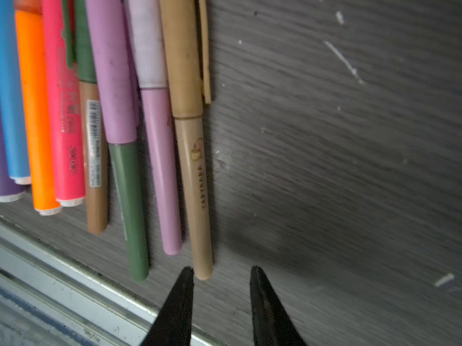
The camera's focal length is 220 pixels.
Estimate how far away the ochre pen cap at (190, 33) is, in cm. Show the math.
Actual size ≈ 1.7 cm
Edges: (163, 37), (208, 32)
Size in the image = sqrt((208 - 163)^2 + (37 - 32)^2) = 45 px
Distance = focal length * actual size / size in the image = 220 * 1.7 / 45 = 8.3 cm
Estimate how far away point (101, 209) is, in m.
0.120
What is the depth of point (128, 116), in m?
0.096
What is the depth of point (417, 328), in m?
0.100
